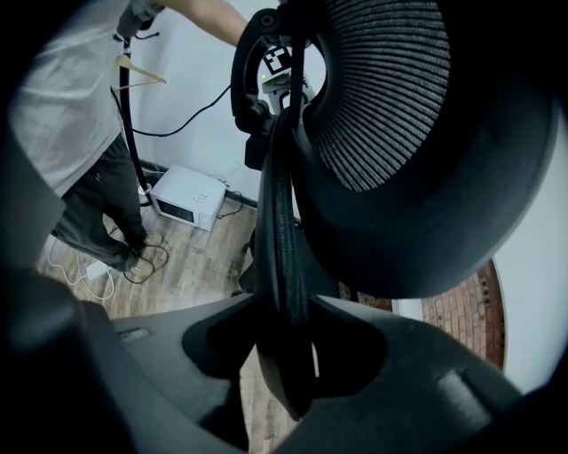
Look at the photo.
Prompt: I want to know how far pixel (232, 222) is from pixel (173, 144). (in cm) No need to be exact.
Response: Straight line: 78 centimetres.

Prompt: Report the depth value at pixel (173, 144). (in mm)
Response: Maybe 725 millimetres.

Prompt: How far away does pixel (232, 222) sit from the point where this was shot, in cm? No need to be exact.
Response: Somewhere near 113 centimetres.

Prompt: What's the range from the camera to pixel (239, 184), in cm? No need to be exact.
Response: Roughly 107 centimetres from the viewpoint.

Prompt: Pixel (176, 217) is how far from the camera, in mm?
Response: It's about 855 millimetres away.

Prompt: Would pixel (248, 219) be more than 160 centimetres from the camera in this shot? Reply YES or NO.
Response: NO

